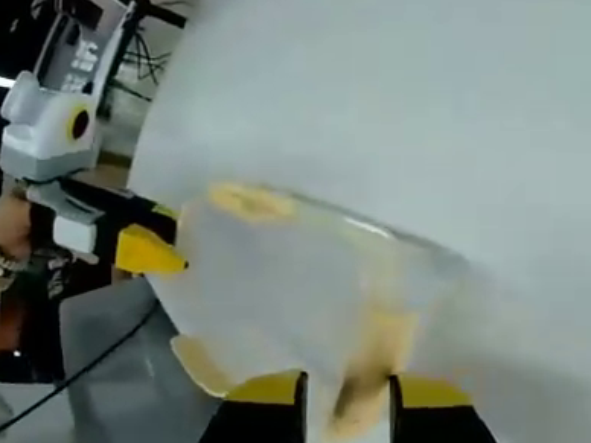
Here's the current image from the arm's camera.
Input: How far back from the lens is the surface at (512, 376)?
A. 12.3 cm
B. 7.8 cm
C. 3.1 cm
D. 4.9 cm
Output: A.
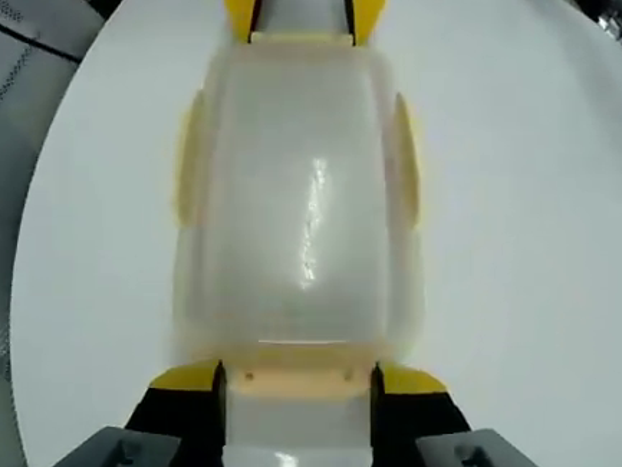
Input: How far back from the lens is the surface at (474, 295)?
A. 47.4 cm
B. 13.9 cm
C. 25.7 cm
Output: B.
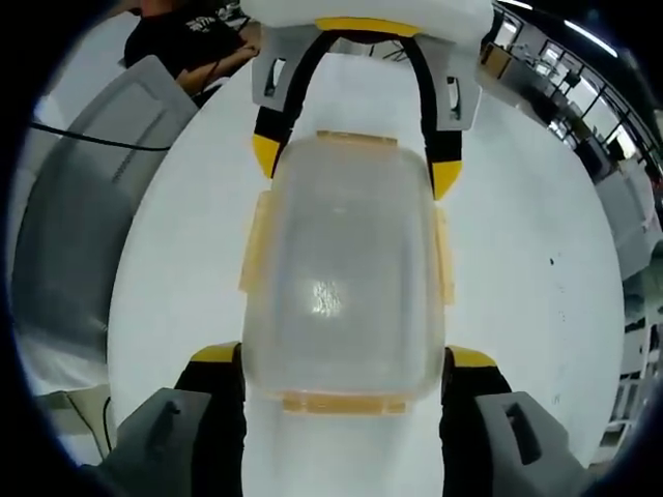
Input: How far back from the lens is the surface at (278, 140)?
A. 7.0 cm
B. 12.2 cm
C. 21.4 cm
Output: B.
